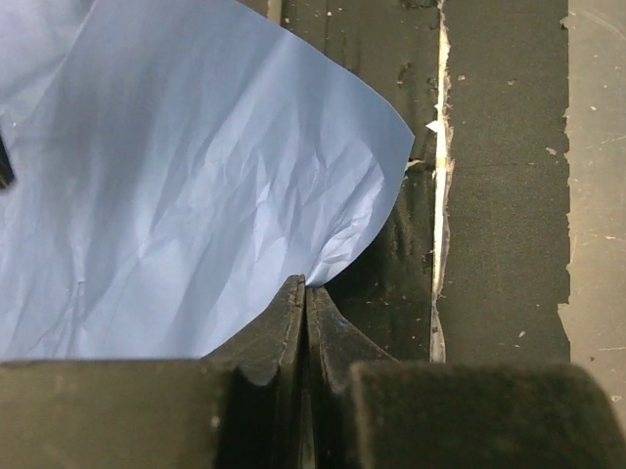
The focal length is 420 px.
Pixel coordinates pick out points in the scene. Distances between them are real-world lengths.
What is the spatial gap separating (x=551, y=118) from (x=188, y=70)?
7.45 inches

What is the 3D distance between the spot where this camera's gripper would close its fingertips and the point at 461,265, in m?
0.083

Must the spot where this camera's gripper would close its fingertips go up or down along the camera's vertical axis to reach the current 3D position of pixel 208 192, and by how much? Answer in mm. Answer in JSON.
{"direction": "up", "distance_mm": 42}

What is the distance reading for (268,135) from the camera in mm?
210

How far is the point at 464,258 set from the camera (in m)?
0.192

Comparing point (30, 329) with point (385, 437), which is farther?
point (30, 329)

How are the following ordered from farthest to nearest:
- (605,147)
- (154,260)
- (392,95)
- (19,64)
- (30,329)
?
(19,64)
(30,329)
(154,260)
(392,95)
(605,147)

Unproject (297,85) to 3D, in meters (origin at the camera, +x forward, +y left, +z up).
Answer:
(0.202, 0.007, 0.071)

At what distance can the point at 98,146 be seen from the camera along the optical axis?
0.848 feet

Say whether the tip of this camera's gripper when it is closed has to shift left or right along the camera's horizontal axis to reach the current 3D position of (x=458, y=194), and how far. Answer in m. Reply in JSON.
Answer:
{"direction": "right", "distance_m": 0.071}

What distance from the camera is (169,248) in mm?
233

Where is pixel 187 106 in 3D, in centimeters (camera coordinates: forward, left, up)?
(23.9, 7.1, 7.2)

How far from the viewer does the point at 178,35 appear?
0.795 ft

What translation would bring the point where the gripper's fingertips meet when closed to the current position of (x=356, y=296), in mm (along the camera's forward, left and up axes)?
(56, -24, -11)

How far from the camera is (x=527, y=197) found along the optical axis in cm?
18.8

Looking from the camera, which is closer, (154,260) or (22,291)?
(154,260)

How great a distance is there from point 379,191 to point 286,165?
6.4 cm

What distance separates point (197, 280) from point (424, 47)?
167mm

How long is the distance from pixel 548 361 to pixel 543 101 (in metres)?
0.115

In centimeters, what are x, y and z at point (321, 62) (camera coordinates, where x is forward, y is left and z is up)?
(19.6, -0.4, 8.0)

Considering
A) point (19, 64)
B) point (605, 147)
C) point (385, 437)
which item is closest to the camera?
point (385, 437)

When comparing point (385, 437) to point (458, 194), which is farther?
point (458, 194)

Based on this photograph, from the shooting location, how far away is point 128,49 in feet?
0.839

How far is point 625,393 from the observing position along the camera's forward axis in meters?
0.168

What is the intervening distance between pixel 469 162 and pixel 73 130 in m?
0.237

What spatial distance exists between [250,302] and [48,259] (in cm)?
14.8

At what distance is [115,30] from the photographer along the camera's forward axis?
0.262 metres
